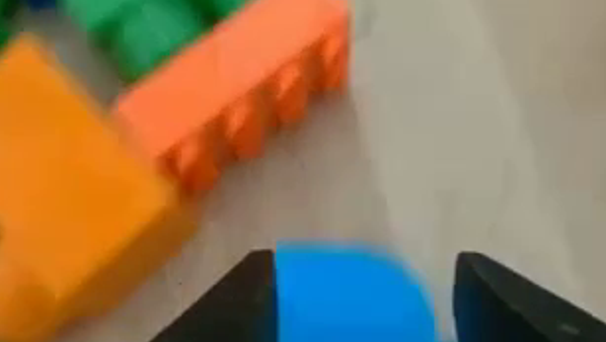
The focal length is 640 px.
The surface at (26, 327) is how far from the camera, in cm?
14.9 cm
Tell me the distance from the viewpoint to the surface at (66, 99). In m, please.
0.156 m
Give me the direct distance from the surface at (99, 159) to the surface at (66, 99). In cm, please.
1.8 cm
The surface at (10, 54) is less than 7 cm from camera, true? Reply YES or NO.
NO
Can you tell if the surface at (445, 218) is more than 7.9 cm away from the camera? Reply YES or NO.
YES
